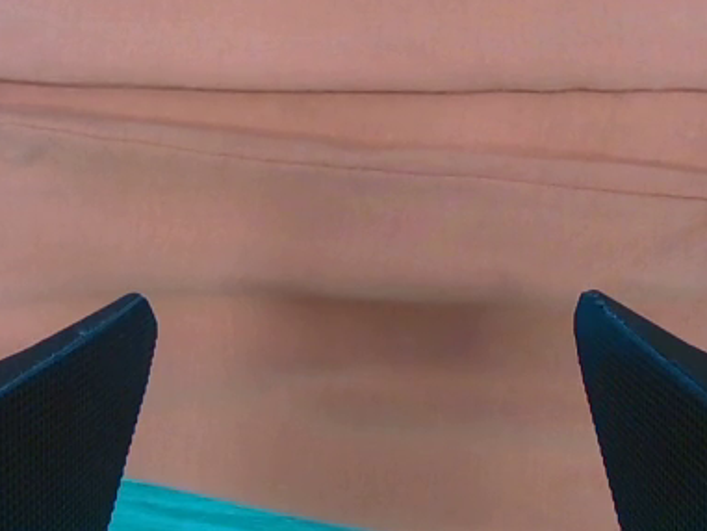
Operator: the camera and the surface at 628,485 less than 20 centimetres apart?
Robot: Yes.
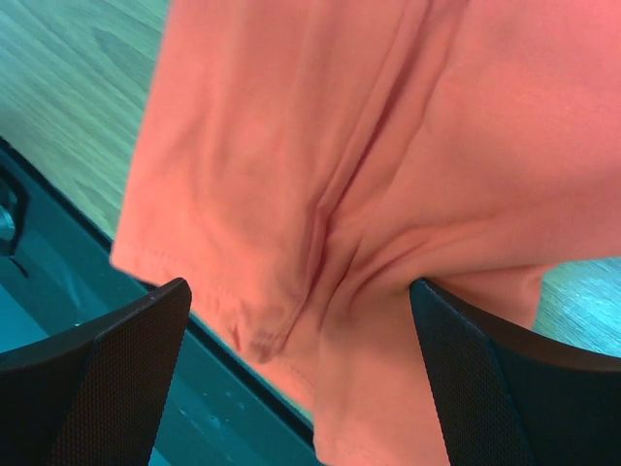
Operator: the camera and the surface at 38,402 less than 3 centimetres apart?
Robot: No.
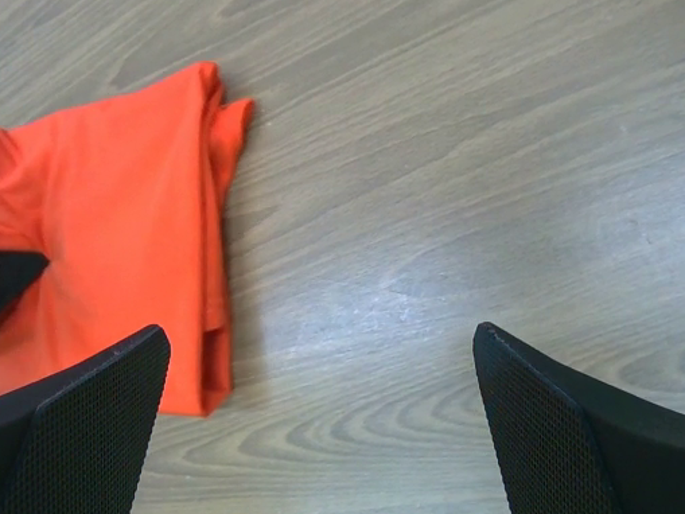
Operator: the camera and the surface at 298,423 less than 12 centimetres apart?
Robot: No.
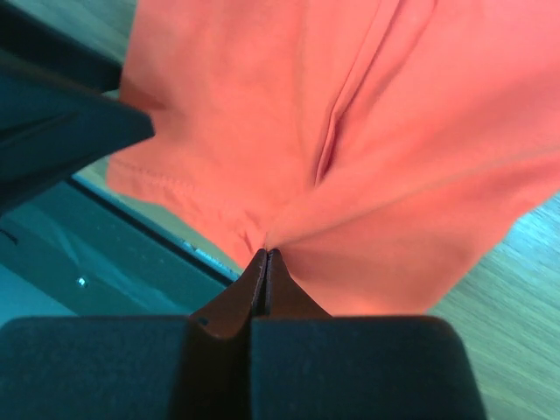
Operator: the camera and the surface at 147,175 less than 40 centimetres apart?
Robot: Yes.
